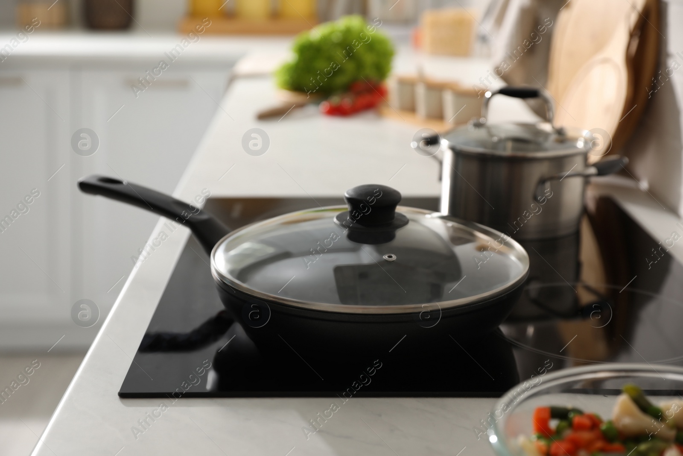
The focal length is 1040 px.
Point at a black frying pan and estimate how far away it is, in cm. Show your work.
Pixel: (317, 322)
Endpoints: (78, 185), (488, 332)
Apparent span = sqrt((488 - 78)^2 + (332 - 185)^2) = 436 px
Actual span: about 37.4 cm
Distance from the camera = focal length * actual span / apparent span = 1040 * 37.4 / 436 = 89.2 cm
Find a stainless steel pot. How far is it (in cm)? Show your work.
Pixel: (520, 173)
Endpoints: (442, 169), (625, 163)
Apparent span = sqrt((625 - 442)^2 + (169 - 163)^2) = 183 px
Actual span: about 21.6 cm
Distance from the camera = focal length * actual span / apparent span = 1040 * 21.6 / 183 = 122.8 cm
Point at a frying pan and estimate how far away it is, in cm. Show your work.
Pixel: (351, 271)
Endpoints: (81, 189), (518, 295)
Apparent span = sqrt((518 - 81)^2 + (295 - 189)^2) = 450 px
Actual span: about 39.7 cm
Distance from the camera = focal length * actual span / apparent span = 1040 * 39.7 / 450 = 91.8 cm
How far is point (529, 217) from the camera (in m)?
1.23
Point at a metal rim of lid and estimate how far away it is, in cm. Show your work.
Pixel: (375, 310)
Endpoints: (211, 271), (528, 269)
Apparent span = sqrt((528 - 211)^2 + (271 - 269)^2) = 317 px
Actual span: about 27.2 cm
Distance from the camera = focal length * actual span / apparent span = 1040 * 27.2 / 317 = 89.2 cm
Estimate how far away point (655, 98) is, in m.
1.46
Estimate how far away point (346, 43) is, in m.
2.17
